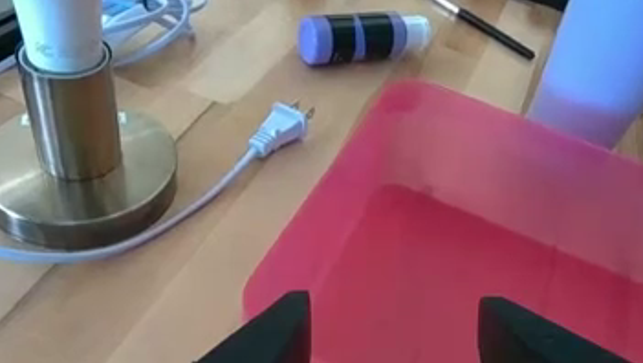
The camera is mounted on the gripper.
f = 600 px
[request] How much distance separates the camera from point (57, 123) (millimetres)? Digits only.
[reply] 275
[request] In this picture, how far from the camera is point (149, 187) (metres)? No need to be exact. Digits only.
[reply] 0.30
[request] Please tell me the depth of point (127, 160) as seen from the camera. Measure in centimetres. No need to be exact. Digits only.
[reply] 32
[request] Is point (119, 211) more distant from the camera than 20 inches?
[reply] No
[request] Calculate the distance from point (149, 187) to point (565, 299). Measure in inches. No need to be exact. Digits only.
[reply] 9
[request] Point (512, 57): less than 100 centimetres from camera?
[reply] Yes
